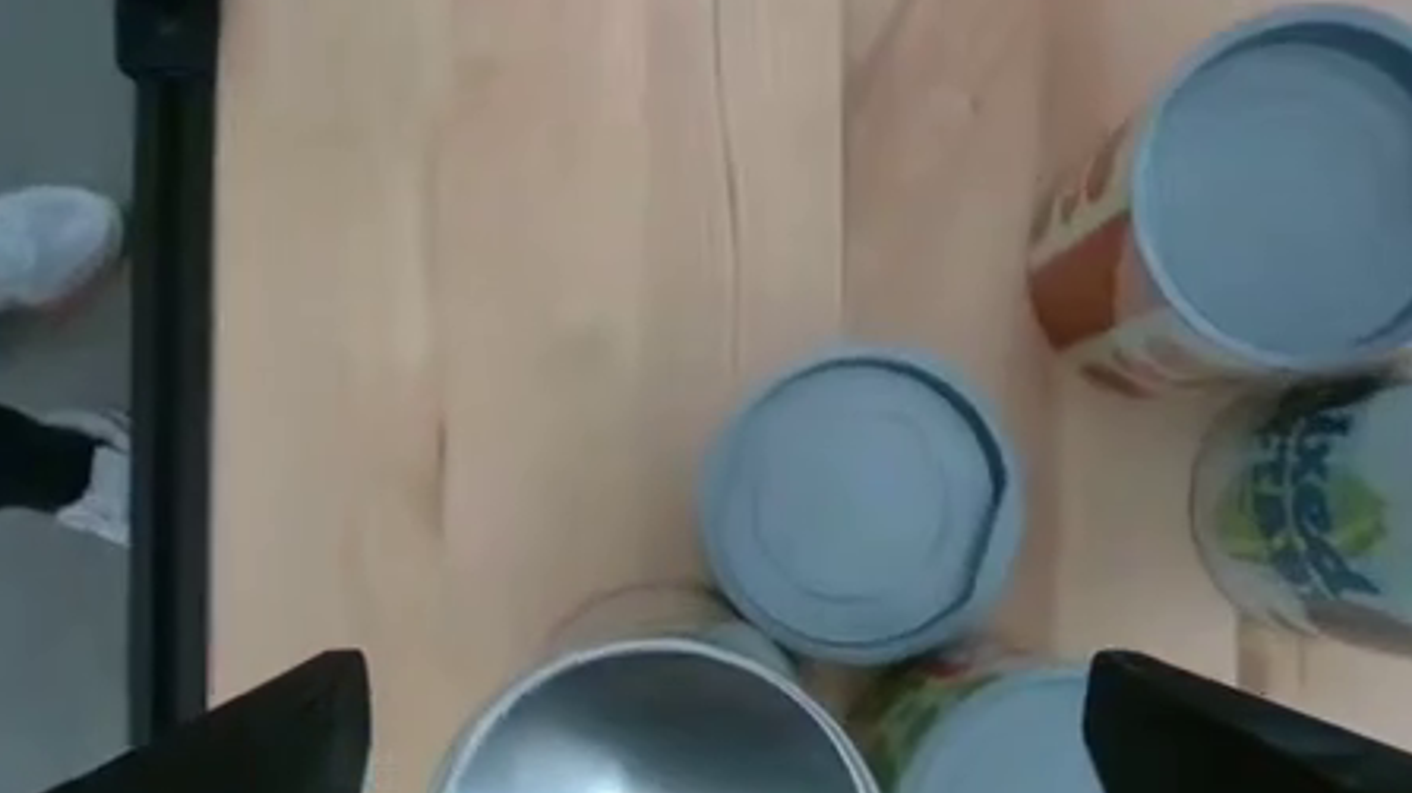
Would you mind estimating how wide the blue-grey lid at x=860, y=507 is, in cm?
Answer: 6.5 centimeters
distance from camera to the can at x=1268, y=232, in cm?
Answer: 18.6 centimeters
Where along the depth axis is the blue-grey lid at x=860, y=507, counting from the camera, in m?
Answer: 0.212 meters
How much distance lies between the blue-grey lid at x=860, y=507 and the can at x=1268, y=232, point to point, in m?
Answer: 0.090 meters
